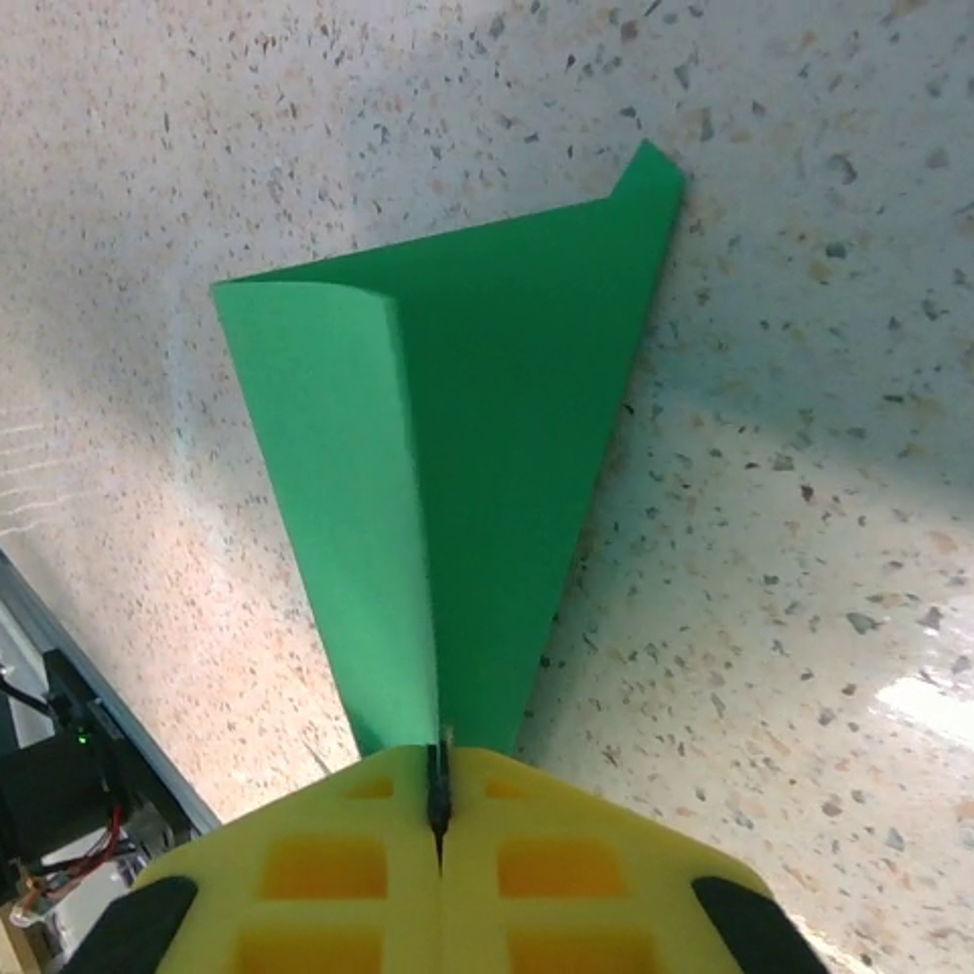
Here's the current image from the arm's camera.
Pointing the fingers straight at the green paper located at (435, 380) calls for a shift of 1 millimetre to the left and 39 millimetres up.
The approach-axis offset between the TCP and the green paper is 35 millimetres.
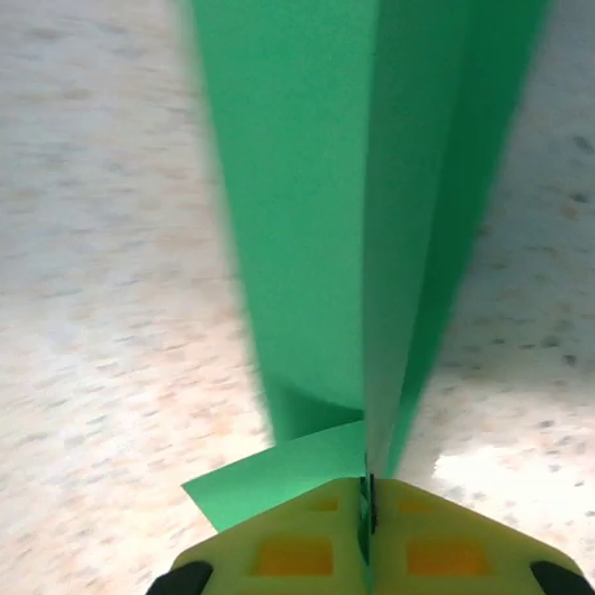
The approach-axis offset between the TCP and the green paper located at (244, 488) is 27 millimetres.
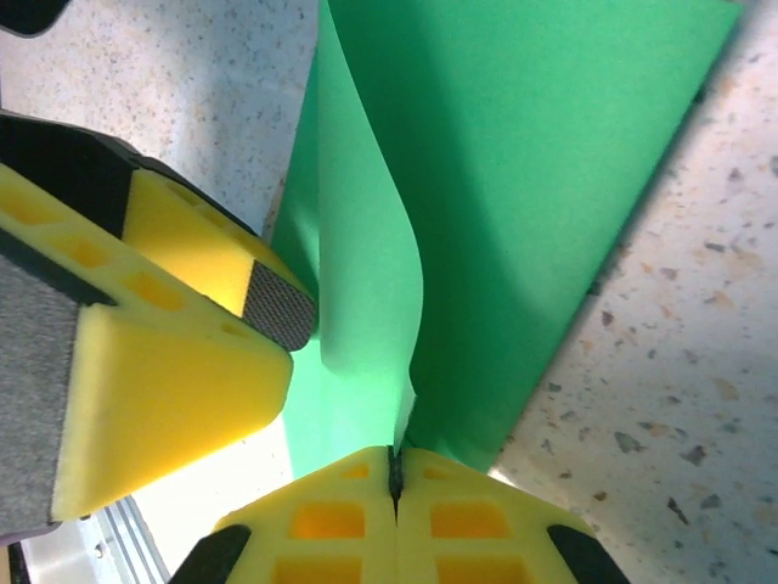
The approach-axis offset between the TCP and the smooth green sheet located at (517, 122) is 21 millimetres.
